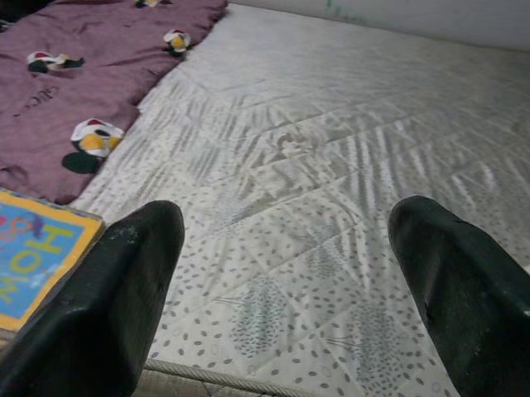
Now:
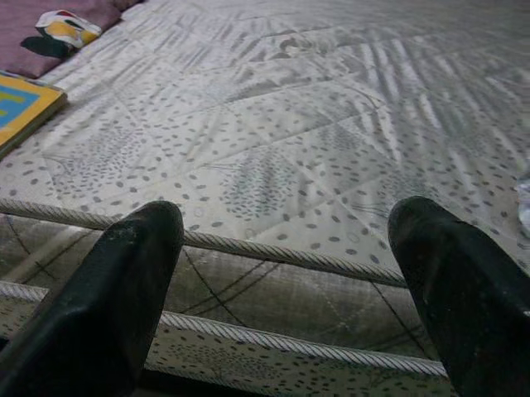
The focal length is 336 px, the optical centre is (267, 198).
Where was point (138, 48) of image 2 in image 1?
[156, 152]
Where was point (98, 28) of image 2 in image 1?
[121, 131]
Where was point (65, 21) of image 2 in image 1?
[95, 132]
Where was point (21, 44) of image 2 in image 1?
[62, 163]
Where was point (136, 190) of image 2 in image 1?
[166, 327]
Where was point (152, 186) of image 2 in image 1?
[178, 322]
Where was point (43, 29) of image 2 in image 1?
[78, 143]
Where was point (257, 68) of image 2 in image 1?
[258, 177]
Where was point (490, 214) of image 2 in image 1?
[431, 344]
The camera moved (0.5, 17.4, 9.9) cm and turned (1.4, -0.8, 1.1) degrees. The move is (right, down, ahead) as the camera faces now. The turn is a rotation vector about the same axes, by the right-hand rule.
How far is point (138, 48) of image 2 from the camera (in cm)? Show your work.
In image 1: (156, 152)
Lens distortion: small
Corrected for the turn = (156, 152) rotated by (-1.4, 0.8, -1.1) degrees = (161, 163)
Disparity in y = 163 - 48 = 115 px
Pixels from centre = 163 - 198 = -35 px
Depth = (focal length × move down - pixels from centre × move ahead) / disparity = (336 × 17.4 - (-35) × 9.9) / 115 = (5846.4 - (-346.5)) / 115 = 6192.9 / 115 = 53.9 cm
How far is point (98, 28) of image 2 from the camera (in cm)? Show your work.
In image 1: (121, 131)
Lens distortion: small
Corrected for the turn = (121, 131) rotated by (-1.4, 0.8, -1.1) degrees = (126, 143)
Disparity in y = 143 - 28 = 115 px
Pixels from centre = 143 - 198 = -55 px
Depth = (focal length × move down - pixels from centre × move ahead) / disparity = (336 × 17.4 - (-55) × 9.9) / 115 = (5846.4 - (-544.5)) / 115 = 6390.9 / 115 = 55.6 cm
